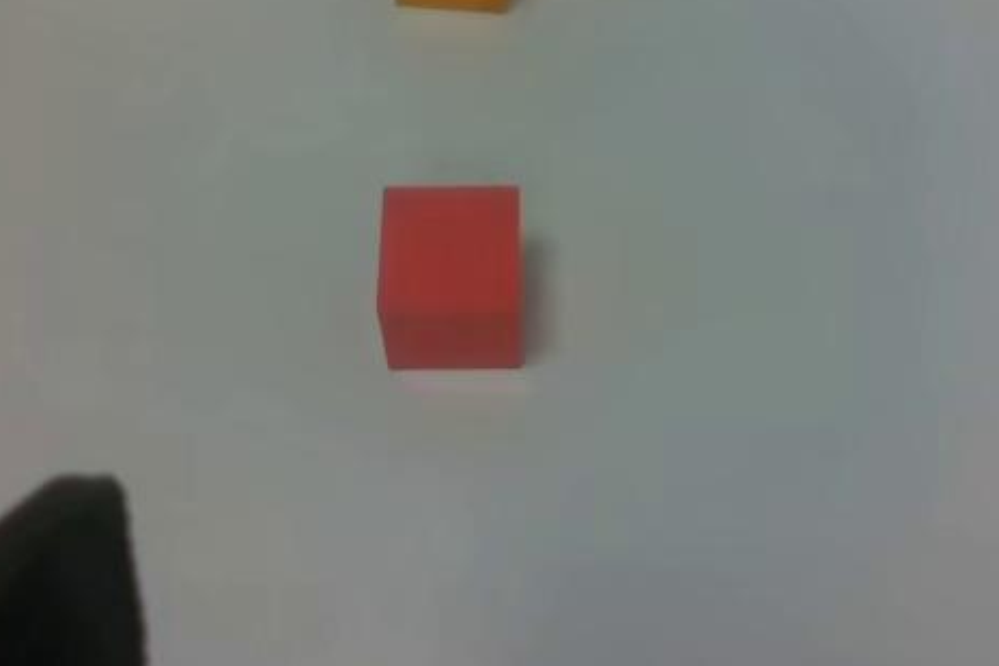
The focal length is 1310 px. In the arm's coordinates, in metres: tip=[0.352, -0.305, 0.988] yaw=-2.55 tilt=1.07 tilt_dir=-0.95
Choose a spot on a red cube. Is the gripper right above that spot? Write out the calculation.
Red cube: pixel (451, 276)
Spot straight below the gripper: below the picture
Gap right in the picture ≈ -0.026 m
Gap up in the picture ≈ 0.158 m
Picture right, in the arm's axes = (cos(yaw), sin(yaw)) = (cos(-2.55), sin(-2.55)) = (-0.830, -0.558)
Picture up, in the arm's axes = (-sin(yaw), cos(yaw)) = (0.558, -0.830)
Move = gap right × picture right + gap up × picture up = -0.026 × (-0.830, -0.558) + 0.158 × (0.558, -0.830) = (0.110, -0.117) m
Target = tip + move = (0.352, -0.305) + (0.110, -0.117) = (0.462, -0.422) m
Length of the move = √(0.110² + (-0.117)²) = 0.161 m
Lined up (within 0.02 m)? 0.161 ≥ 0.02, so no
